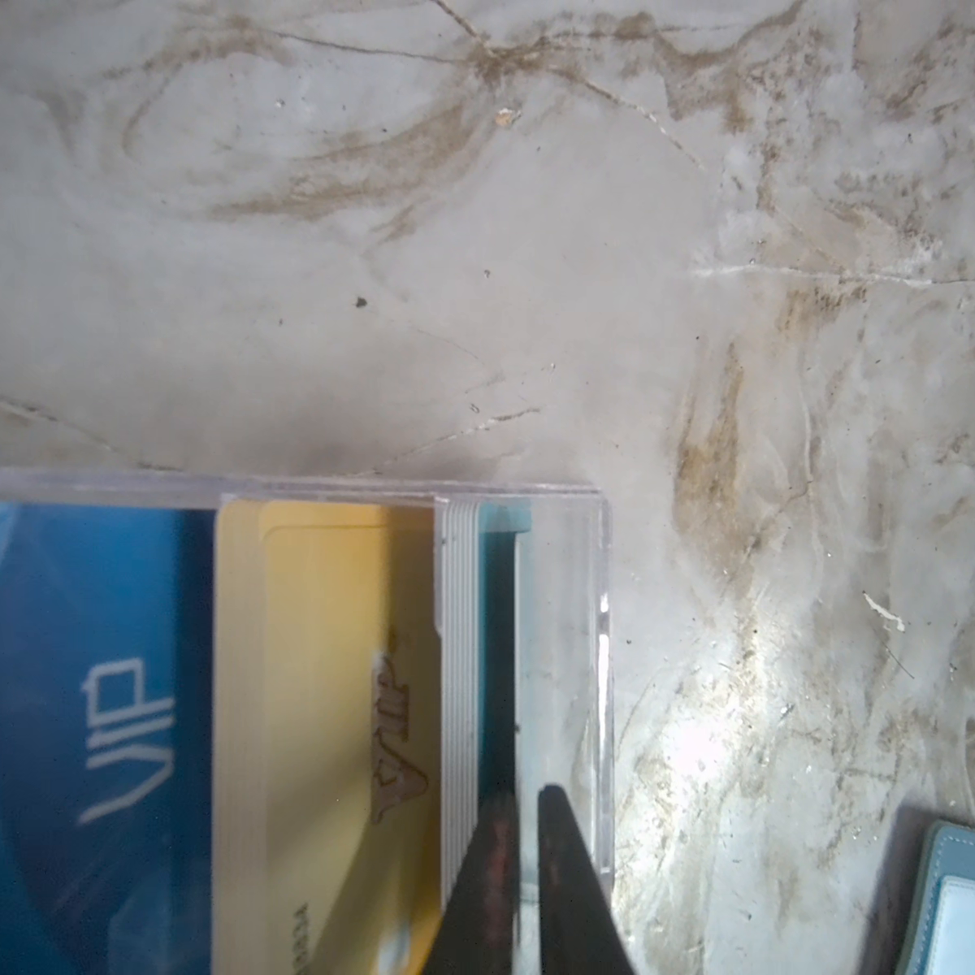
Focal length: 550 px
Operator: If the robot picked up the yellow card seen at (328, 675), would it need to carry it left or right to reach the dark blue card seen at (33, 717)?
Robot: Left.
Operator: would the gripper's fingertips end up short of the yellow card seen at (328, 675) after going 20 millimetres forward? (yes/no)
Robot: No.
